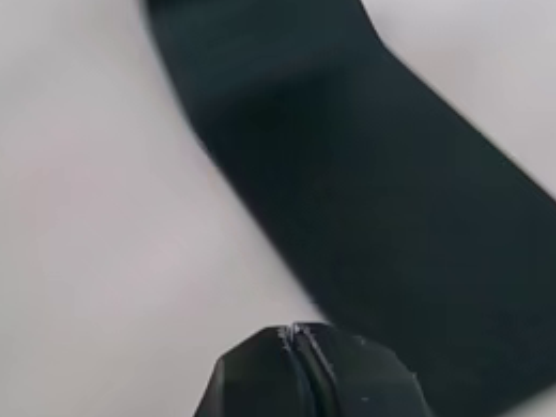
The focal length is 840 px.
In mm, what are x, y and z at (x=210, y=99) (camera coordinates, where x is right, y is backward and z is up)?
(-16, -205, 26)

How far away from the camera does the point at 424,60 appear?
215mm

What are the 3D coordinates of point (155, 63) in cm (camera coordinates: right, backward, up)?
(-3.2, -21.9, 3.7)

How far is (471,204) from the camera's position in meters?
0.178

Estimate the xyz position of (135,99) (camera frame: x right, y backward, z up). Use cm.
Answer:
(-3.5, -21.0, 2.7)

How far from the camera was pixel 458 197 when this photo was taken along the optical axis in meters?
0.180

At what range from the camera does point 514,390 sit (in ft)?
0.496

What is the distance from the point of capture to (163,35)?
0.204 metres

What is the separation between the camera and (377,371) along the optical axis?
7.9 cm

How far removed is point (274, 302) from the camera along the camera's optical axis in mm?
165

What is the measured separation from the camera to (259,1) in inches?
8.15

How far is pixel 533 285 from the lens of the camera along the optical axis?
0.164 m
